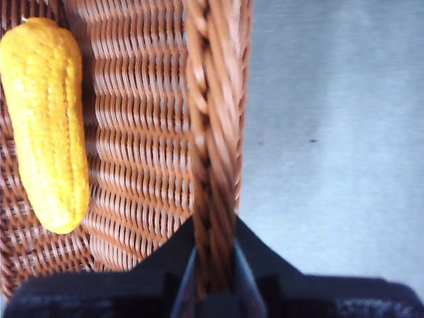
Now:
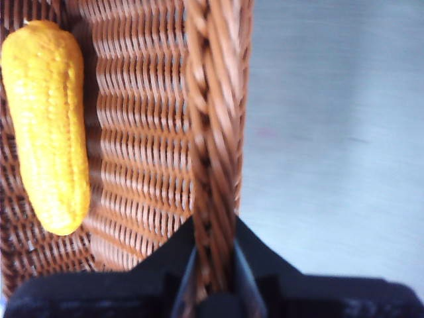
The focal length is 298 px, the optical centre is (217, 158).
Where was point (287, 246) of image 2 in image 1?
hidden
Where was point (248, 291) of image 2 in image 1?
on the gripper
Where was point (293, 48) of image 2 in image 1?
hidden
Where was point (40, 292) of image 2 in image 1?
on the gripper
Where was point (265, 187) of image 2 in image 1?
hidden
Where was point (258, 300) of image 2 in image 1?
on the gripper
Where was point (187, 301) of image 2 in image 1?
on the gripper
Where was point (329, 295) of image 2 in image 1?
on the gripper
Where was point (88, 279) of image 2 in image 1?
on the gripper
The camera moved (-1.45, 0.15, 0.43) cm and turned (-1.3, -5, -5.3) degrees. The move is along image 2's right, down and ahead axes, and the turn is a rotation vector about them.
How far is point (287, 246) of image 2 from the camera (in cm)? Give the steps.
In image 1: hidden, so can't triangulate
Depth by eye ≈ 32.5 cm
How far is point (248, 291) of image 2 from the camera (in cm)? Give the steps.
In image 1: it moves with the camera, so can't triangulate
Depth by eye ≈ 7.3 cm
